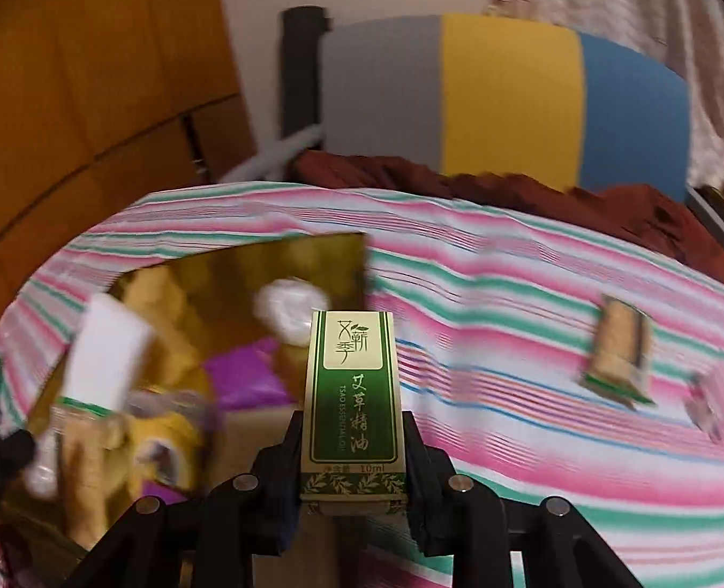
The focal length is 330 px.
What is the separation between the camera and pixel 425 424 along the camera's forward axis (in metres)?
0.18

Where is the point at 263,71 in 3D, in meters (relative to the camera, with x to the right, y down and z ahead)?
(-0.401, -0.961, 1.119)

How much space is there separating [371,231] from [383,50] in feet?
2.47

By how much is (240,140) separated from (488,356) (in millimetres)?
1413

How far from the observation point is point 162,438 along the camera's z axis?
13.2 cm

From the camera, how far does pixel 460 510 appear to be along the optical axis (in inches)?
2.50

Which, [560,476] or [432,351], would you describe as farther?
[432,351]

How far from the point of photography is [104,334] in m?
0.16

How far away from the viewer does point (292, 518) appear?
69 mm

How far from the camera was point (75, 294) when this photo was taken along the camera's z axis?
390mm

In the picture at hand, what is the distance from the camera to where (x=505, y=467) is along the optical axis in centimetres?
15.5

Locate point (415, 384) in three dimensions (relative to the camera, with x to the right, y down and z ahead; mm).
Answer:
(36, 59, 209)

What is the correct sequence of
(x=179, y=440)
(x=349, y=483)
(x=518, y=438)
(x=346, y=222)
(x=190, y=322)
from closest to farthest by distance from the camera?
(x=349, y=483) < (x=179, y=440) < (x=518, y=438) < (x=190, y=322) < (x=346, y=222)

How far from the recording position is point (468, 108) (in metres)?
0.75

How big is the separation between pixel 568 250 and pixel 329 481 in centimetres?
34.8

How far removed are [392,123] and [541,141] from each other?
41.5cm

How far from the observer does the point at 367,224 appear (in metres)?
0.38

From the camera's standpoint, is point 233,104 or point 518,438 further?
point 233,104

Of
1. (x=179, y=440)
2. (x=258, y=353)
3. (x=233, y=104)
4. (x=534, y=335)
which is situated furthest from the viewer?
(x=233, y=104)

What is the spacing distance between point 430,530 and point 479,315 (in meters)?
0.21

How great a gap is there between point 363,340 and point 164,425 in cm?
12.0

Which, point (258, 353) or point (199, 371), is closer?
point (258, 353)

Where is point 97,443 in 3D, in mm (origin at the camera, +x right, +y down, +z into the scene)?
(-166, 87, 139)
